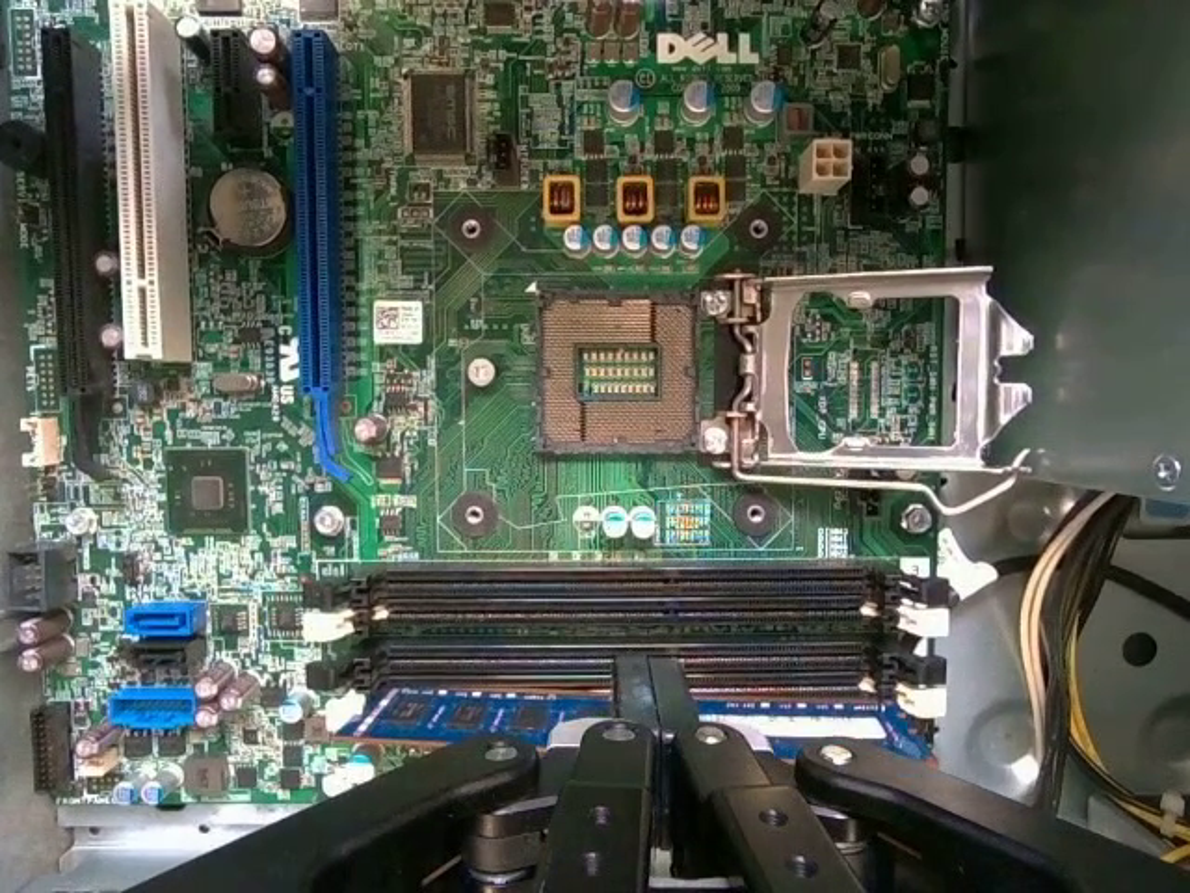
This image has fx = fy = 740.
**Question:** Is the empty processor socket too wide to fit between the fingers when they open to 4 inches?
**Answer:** no

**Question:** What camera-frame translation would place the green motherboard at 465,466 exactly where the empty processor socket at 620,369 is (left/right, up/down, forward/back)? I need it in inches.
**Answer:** right by 1.6 inches, up by 1.0 inches, back by 0.1 inches

